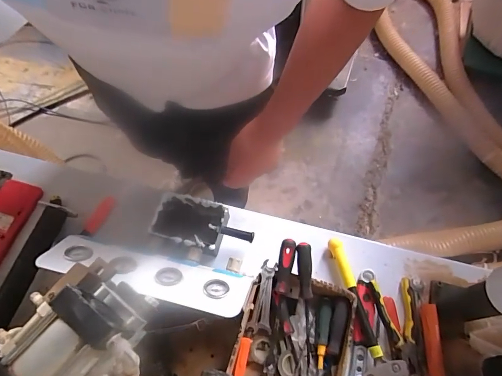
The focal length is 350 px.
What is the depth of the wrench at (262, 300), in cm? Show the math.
Edge pixels: (265, 260), (259, 329)
True size across the line of sight ≈ 14.1 cm
Size in the image = √((265 − 259)² + (329 − 260)²) = 69 px
Depth = focal length × true size / size in the image = 350 × 14.1 / 69 = 71.5 cm
